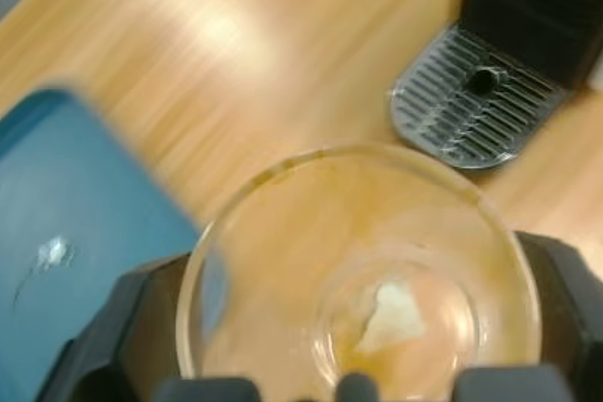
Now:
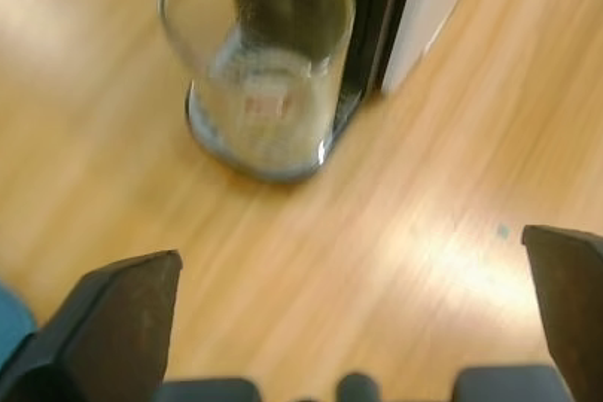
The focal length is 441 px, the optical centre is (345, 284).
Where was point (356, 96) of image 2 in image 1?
[560, 93]
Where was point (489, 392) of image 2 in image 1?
on the gripper
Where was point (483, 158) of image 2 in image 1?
out of view
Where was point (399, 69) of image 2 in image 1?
out of view
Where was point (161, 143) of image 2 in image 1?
[358, 136]
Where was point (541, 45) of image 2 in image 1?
out of view
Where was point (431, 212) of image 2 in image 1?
out of view
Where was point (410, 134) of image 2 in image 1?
out of view
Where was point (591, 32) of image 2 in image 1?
out of view
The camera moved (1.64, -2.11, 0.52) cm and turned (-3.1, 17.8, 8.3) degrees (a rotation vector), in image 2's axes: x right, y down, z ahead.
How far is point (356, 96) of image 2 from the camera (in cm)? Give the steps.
Same point in image 1: (560, 93)
Lens distortion: small
Without the rotation = (560, 93) rotated by (3.1, -17.8, -8.3) degrees = (383, 64)
Parallax in y = 64 - 96 = -32 px
Pixels from centre = 64 - 284 = -220 px
Depth = (focal length · move down - pixels from centre · move ahead) / parallax = (441 · (-2.11) - (-220) · 0.52) / (-32) = (-930.51 - (-114.4)) / (-32) = -816.11 / (-32) = 25.5 cm
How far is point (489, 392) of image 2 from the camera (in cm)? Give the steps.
Same point in image 1: it moves with the camera, so can't triangulate
Depth ≈ 5.4 cm
